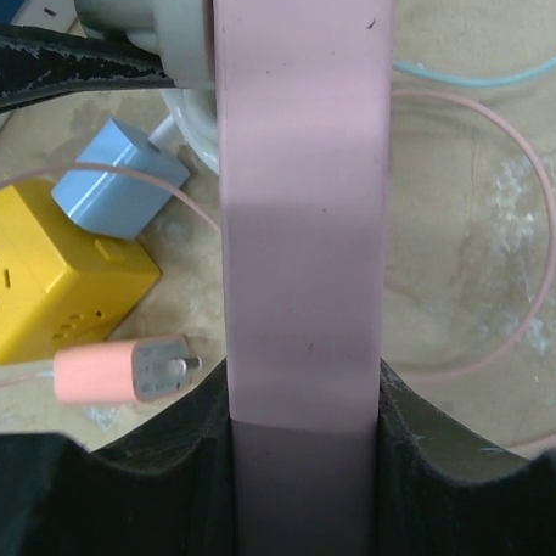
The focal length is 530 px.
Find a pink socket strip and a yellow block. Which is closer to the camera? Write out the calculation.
Pink socket strip: pixel (303, 23), depth ~ 7.9 cm
Yellow block: pixel (41, 281), depth ~ 20.8 cm
Depths: 7.9 < 20.8
Closer: pink socket strip
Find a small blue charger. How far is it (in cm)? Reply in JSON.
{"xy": [110, 202], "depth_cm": 21.9}
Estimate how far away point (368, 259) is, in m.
0.088
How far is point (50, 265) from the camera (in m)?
0.207
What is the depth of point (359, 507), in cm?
9.8
